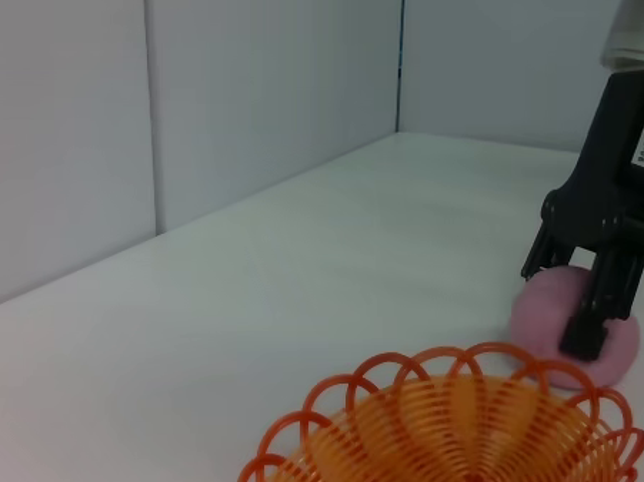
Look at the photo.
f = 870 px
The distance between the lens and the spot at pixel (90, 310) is 518mm.
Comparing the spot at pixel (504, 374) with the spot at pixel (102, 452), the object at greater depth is the spot at pixel (504, 374).
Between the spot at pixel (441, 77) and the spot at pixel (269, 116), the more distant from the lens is the spot at pixel (441, 77).
